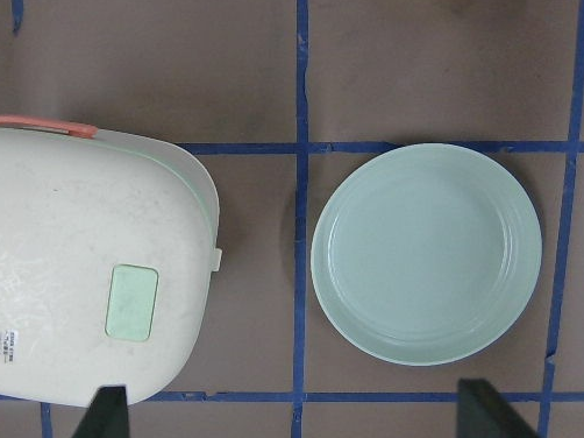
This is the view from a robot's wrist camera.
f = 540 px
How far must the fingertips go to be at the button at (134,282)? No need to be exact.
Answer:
7 inches
